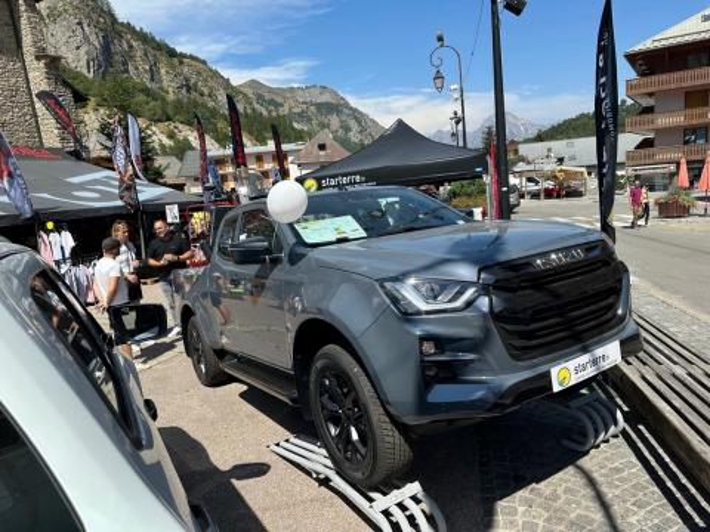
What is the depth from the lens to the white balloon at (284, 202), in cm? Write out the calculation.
Edge pixels: (286, 179), (286, 224)
True size across the line of sight ~ 31.0 cm
Apparent size = 224 - 179 = 45 px
Focal length ~ 580 px
Depth = focal length * true size / apparent size = 580 * 31.0 / 45 = 399.6 cm
